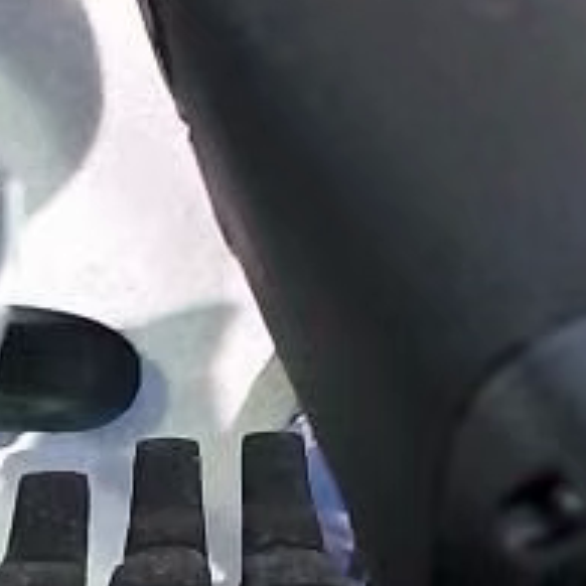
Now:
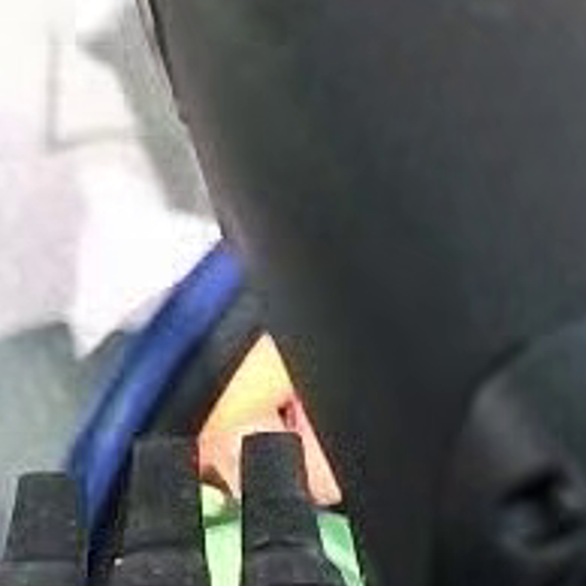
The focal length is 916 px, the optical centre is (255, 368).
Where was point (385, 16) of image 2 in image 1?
on the gripper
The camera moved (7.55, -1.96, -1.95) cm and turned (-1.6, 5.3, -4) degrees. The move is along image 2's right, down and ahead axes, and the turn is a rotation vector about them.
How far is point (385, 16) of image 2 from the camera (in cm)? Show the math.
Match in image 1: it moves with the camera, so can't triangulate
Estimated depth ≈ 6.7 cm
